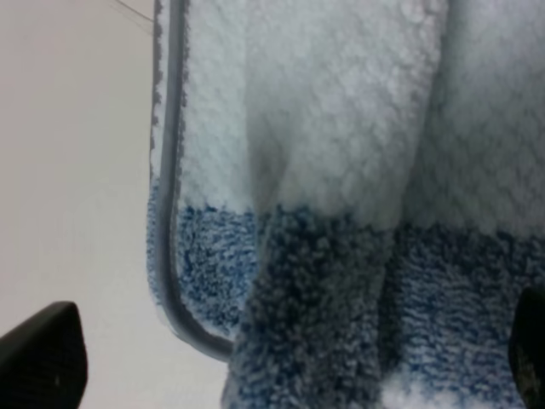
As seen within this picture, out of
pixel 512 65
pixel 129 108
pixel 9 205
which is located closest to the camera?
pixel 512 65

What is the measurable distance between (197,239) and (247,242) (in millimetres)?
17

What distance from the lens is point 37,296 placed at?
235 millimetres

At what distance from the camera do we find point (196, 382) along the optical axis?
0.701 feet

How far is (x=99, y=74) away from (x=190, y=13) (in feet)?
0.23

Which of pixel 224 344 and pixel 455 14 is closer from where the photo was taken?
pixel 455 14

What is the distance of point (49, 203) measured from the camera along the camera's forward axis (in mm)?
227

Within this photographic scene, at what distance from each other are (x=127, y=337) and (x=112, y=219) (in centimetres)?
5.1

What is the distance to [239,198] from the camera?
16.0 cm

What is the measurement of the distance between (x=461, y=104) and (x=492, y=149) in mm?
14

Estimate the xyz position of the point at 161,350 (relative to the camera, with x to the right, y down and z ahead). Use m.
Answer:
(-0.047, 0.062, 0.217)

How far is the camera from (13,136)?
229mm

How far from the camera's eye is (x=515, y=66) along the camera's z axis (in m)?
0.13

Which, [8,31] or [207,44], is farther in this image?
[8,31]

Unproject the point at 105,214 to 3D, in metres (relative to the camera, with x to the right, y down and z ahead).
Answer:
(-0.071, 0.005, 0.219)

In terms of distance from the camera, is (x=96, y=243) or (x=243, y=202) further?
(x=96, y=243)

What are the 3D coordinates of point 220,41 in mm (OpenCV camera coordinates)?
(-16, -48, 157)

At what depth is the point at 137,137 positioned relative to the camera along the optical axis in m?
0.21

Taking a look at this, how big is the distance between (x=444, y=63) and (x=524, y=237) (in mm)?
50

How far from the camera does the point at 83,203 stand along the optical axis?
221 mm

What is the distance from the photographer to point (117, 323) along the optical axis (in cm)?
22.3

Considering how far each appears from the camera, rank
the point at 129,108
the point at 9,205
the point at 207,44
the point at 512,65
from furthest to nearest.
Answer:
the point at 9,205, the point at 129,108, the point at 207,44, the point at 512,65

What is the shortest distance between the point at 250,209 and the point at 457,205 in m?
0.06
